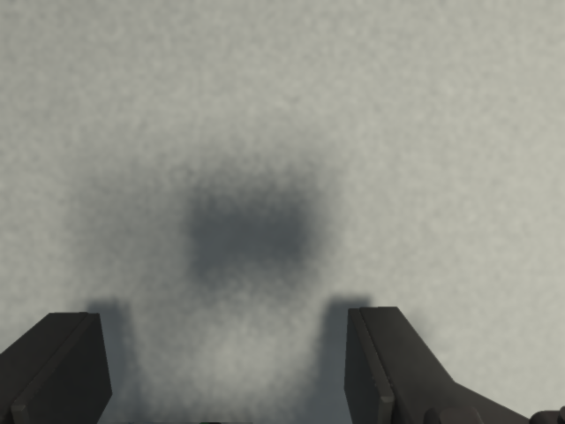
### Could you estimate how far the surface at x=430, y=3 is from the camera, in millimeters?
roughly 76 millimeters

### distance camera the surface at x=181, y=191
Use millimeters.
roughly 85 millimeters

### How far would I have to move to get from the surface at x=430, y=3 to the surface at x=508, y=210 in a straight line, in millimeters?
roughly 48 millimeters

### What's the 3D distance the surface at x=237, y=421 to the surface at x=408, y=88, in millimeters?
roughly 94 millimeters

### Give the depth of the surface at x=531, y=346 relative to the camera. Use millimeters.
roughly 99 millimeters

